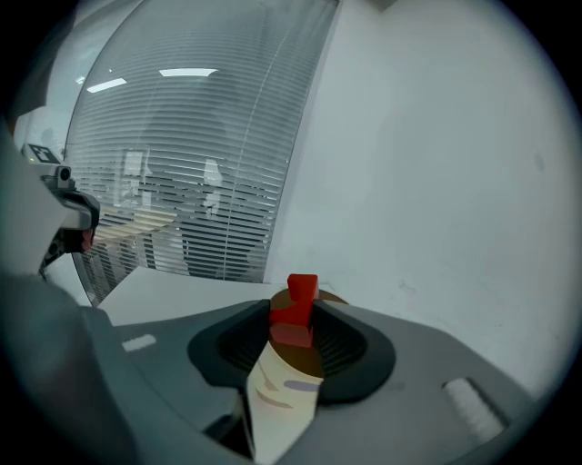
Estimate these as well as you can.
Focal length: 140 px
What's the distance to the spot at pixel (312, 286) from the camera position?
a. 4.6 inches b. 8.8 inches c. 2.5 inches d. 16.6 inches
a
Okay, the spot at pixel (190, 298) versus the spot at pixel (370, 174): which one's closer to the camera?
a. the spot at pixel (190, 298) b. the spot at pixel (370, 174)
a
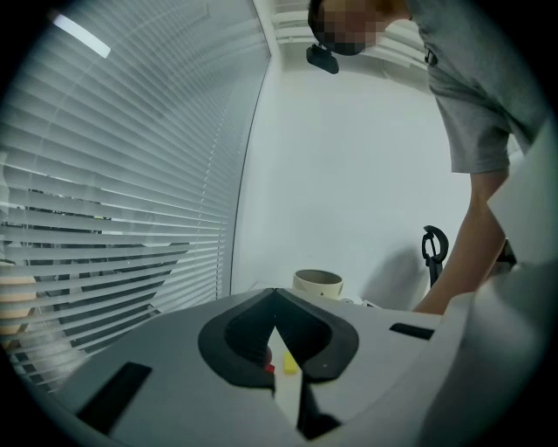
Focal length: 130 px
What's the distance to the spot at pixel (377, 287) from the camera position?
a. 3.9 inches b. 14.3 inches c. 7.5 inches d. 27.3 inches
d
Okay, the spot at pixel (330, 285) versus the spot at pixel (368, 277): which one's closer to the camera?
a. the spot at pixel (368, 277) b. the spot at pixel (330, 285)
b
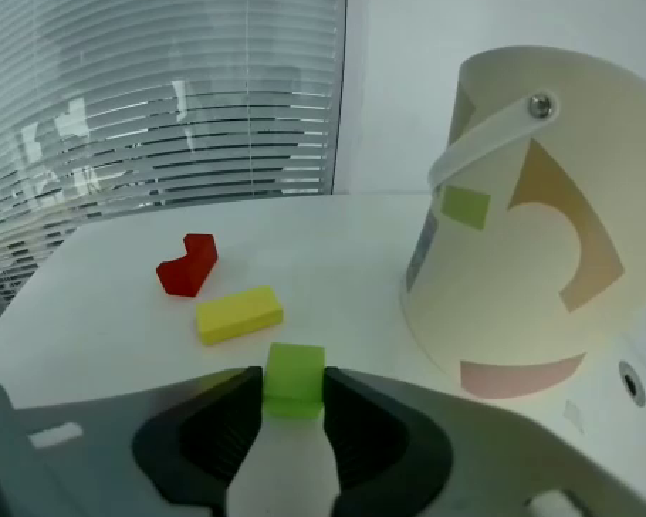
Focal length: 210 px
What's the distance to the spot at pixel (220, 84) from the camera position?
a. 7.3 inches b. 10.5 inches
b
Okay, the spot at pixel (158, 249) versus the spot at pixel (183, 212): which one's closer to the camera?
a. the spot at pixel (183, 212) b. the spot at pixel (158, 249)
b
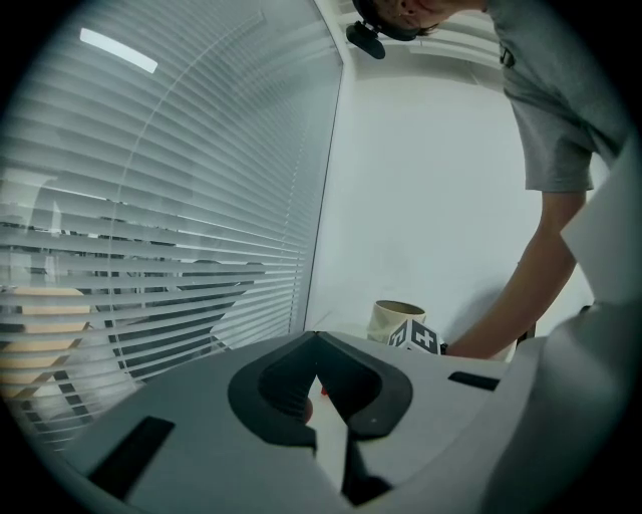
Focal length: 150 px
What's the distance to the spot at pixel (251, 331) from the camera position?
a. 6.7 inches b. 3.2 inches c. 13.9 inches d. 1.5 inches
c
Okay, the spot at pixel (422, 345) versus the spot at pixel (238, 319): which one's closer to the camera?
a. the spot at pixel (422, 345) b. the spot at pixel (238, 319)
a
